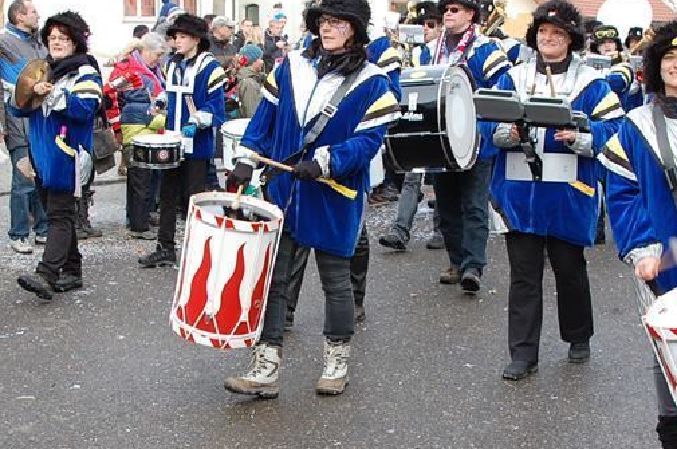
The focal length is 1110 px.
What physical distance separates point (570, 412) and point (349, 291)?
1.26 m

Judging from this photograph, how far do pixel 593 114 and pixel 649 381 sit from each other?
147 cm

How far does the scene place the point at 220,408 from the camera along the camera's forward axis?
18.3 ft

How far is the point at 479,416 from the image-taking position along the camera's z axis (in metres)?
5.51

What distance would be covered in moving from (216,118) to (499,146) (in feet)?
10.8

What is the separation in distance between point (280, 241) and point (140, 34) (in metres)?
7.27

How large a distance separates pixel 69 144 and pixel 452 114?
2652 millimetres

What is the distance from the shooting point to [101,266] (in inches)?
351

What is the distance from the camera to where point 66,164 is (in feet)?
24.7

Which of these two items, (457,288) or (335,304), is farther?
(457,288)

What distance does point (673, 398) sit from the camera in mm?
4324

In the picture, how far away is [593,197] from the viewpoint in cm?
620

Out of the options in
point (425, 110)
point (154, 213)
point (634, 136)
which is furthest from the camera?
point (154, 213)

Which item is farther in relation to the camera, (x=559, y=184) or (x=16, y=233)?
(x=16, y=233)

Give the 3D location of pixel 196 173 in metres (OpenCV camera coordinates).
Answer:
(-1.15, -0.41, 8.99)

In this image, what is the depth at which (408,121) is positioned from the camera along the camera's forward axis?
669 cm

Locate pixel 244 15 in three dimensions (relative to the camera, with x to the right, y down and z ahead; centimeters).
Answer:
(-336, -749, 3947)

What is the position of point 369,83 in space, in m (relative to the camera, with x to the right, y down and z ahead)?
(0.15, -0.70, 5.49)

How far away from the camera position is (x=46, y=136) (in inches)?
297

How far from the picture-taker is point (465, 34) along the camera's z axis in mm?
8091

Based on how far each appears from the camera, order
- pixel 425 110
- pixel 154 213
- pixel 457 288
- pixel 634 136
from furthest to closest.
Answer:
1. pixel 154 213
2. pixel 457 288
3. pixel 425 110
4. pixel 634 136

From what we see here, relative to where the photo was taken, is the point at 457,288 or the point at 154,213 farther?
the point at 154,213

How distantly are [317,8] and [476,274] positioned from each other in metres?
3.27
